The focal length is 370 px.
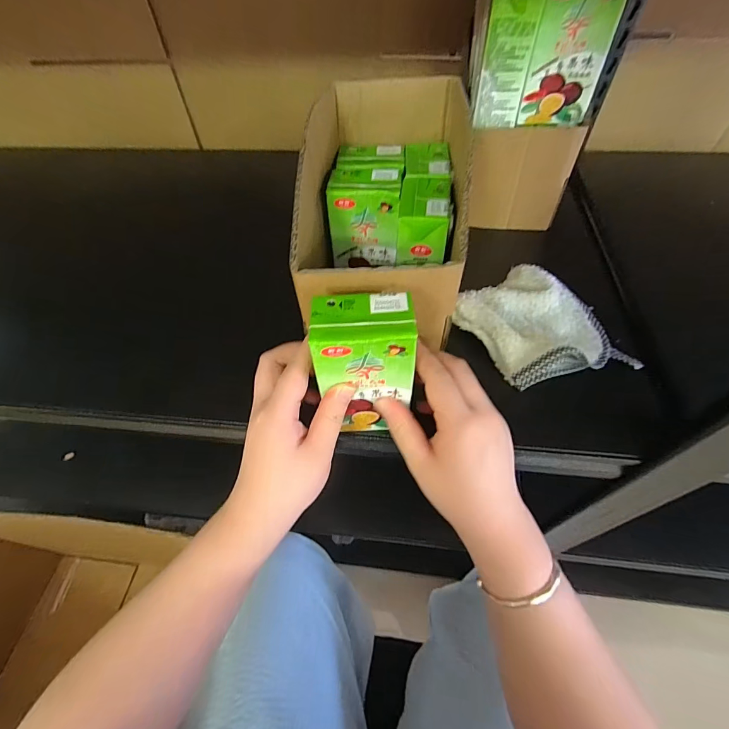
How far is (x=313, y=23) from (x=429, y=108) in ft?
1.094

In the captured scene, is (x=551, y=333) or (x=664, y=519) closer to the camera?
(x=551, y=333)

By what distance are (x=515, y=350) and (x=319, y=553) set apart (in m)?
0.471

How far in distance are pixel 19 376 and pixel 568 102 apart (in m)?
0.800

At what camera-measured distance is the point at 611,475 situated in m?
0.302

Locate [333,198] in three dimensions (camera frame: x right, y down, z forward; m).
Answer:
(-0.026, -0.143, 0.315)

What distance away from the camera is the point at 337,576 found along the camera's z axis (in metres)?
0.571

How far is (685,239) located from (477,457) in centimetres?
67.6

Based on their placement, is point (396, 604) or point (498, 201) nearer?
point (498, 201)

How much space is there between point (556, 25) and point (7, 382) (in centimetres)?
80.3

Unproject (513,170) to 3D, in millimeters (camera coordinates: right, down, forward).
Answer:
(160, -207, 392)

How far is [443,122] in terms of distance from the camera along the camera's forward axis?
353 millimetres

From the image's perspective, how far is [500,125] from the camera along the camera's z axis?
36.4 centimetres

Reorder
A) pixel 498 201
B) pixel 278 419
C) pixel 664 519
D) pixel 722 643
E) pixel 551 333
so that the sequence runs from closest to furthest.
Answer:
pixel 278 419
pixel 551 333
pixel 498 201
pixel 664 519
pixel 722 643

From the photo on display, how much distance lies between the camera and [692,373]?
2.111 feet

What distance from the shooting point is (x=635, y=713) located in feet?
0.767

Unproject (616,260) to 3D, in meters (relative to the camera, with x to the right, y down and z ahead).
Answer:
(0.512, -0.211, 0.744)

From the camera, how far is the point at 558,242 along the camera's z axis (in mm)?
825

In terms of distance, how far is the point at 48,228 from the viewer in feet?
1.811

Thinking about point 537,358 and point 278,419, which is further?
point 537,358

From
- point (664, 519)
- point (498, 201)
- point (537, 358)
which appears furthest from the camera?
point (664, 519)

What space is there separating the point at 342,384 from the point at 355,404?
1.28 inches

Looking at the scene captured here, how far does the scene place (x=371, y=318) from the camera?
0.728ft
